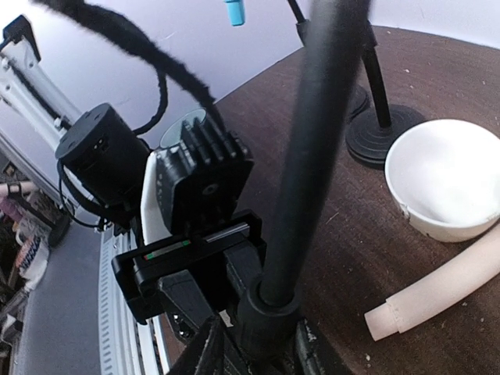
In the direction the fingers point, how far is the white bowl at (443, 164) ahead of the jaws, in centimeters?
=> 14.1
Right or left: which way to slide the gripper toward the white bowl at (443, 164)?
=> right
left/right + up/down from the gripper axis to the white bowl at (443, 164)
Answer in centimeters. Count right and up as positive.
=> (18.2, 2.1)
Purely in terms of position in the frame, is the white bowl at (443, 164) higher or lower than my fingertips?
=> higher
